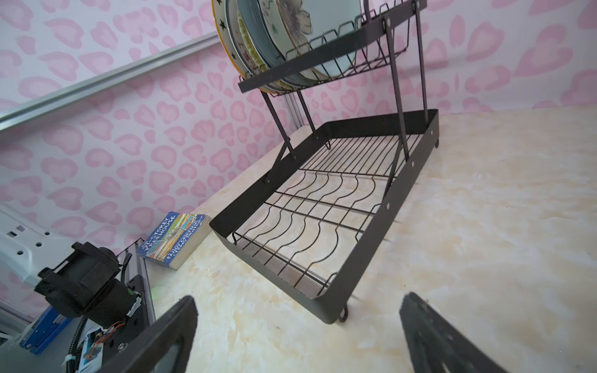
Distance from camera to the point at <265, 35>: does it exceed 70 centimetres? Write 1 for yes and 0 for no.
0

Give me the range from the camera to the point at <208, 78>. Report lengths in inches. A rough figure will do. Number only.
28

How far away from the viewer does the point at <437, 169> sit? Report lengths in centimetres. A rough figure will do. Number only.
38

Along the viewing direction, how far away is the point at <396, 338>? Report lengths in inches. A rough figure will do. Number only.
8

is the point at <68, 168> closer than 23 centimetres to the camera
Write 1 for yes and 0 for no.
0

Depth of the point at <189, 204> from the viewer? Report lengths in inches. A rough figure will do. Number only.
29

